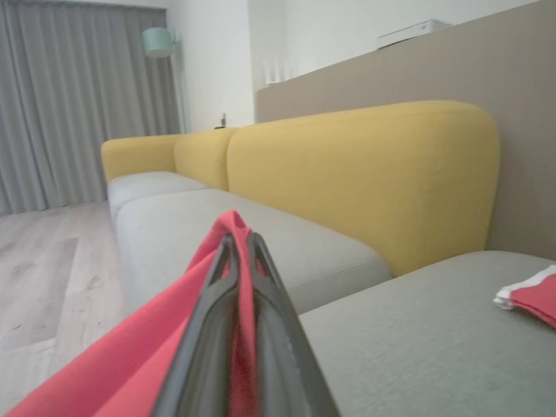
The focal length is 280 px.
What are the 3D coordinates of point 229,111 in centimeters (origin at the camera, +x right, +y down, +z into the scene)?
(-36.5, -73.2, 212.7)

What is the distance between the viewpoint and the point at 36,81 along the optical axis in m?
2.501

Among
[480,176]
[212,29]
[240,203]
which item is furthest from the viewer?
[212,29]

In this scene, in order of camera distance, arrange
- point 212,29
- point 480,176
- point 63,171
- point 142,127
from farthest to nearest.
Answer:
point 142,127
point 63,171
point 212,29
point 480,176

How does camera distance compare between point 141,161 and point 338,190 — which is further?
point 141,161

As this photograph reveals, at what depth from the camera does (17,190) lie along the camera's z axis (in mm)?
2558

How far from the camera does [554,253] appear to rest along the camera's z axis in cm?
73.5

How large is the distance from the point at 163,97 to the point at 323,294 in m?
3.358

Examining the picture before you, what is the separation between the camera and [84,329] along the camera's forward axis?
2.953 ft

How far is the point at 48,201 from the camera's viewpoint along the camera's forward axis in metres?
2.736

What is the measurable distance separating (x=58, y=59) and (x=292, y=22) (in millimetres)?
2425

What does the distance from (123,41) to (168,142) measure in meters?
1.428

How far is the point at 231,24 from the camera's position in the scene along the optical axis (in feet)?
6.224

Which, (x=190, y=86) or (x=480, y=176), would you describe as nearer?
(x=480, y=176)

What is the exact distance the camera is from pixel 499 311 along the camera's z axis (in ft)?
1.301

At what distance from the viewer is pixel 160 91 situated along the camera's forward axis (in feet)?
10.465

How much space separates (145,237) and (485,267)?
2.635ft

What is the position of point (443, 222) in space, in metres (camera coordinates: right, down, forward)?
(0.381, 0.032, 0.696)

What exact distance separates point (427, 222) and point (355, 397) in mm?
525

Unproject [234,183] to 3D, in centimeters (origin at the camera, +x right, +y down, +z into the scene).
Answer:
(-23.6, -13.3, 151.0)

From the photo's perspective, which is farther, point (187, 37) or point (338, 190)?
point (187, 37)

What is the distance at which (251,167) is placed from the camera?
1.327 m

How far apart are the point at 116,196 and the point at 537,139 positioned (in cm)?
181.4
